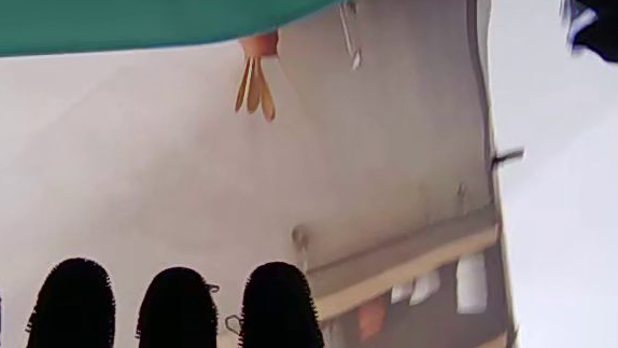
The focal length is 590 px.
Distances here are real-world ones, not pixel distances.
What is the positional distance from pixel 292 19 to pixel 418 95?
0.71 m

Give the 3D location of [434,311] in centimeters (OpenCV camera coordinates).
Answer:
(19.7, 22.6, 100.8)

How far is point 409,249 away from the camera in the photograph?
3.156ft

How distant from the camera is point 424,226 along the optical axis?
1.00 meters

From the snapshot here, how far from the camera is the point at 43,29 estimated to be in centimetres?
28.0

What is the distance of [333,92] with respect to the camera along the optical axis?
861 millimetres

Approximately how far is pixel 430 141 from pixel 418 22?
0.19m

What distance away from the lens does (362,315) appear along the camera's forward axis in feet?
2.79

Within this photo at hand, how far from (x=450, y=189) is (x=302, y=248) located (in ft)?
1.31

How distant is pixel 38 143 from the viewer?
53.6 cm

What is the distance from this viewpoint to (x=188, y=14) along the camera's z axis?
32.9 cm

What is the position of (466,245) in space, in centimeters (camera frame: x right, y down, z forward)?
(26.4, 12.8, 110.9)

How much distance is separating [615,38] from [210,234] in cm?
45.3

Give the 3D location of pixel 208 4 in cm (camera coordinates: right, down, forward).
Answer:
(-5.6, -9.2, 33.2)

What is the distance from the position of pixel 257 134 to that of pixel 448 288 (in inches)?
19.19

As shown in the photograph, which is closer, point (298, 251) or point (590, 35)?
point (590, 35)

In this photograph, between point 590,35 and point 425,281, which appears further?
point 425,281

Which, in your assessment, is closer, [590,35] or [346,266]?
[590,35]

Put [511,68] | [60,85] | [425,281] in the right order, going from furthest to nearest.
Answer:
[511,68]
[425,281]
[60,85]

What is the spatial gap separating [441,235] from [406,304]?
0.503 feet

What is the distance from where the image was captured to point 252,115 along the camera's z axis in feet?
2.44

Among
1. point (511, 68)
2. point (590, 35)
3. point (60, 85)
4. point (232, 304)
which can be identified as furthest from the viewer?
point (511, 68)

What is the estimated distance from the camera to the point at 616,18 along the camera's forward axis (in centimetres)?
29.9
